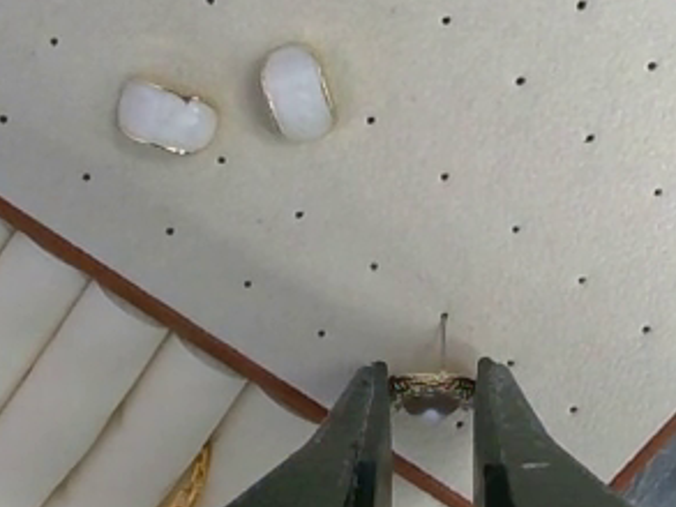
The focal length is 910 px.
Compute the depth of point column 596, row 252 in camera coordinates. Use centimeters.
That's 14.5 centimeters.
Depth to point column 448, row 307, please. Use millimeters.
149 millimeters.
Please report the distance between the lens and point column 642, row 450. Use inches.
That's 6.1 inches.
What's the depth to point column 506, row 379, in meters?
Point column 506, row 379 sits about 0.136 meters away.
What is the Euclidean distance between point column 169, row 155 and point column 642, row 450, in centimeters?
~9.4 centimeters
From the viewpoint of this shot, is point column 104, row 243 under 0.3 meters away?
Yep.
